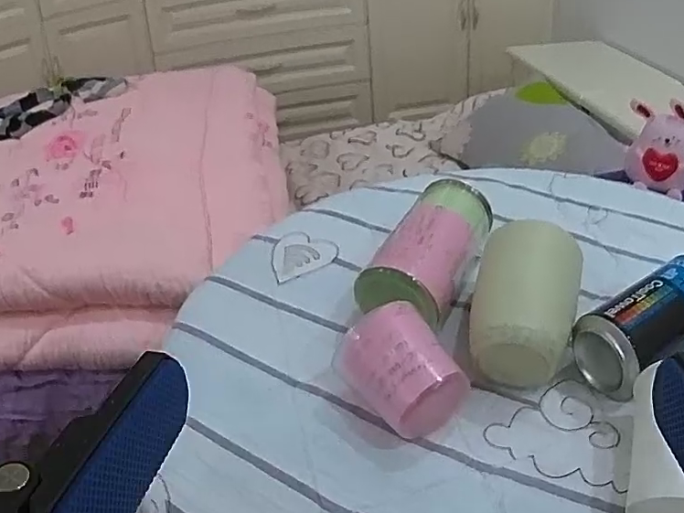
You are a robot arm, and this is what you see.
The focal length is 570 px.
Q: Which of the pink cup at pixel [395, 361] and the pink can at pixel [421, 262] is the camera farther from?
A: That would be the pink can.
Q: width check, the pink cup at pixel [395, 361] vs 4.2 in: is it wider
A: No.
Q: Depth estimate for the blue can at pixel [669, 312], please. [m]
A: It's about 0.342 m away.
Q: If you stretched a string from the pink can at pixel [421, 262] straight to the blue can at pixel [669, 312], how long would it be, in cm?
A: Straight line: 17.5 cm.
